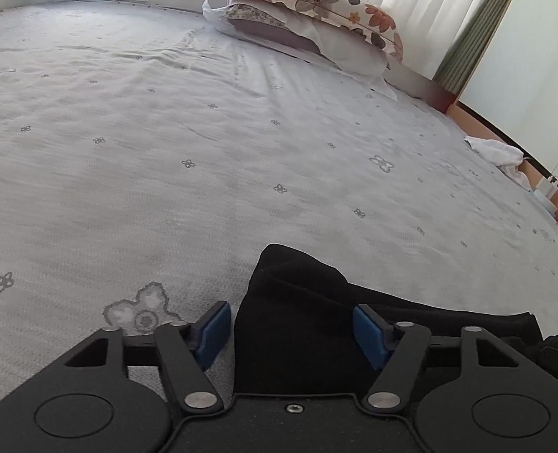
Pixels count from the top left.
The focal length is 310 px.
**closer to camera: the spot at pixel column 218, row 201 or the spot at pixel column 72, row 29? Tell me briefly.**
It's the spot at pixel column 218, row 201.

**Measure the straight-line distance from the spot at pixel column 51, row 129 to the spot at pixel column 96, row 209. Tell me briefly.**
Roughly 12.7 cm in a straight line.

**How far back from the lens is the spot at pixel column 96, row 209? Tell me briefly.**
Maybe 18.0 cm.

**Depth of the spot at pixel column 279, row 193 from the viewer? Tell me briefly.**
It's about 27.3 cm away.

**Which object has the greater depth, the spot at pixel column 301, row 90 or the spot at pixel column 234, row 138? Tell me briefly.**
The spot at pixel column 301, row 90 is farther.

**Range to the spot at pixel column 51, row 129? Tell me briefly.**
Looks like 22.1 cm.

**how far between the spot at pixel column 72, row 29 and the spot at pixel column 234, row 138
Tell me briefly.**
That's roughly 63.6 cm.

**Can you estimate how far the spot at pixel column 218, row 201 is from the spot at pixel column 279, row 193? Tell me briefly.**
I'd say 6.1 cm.

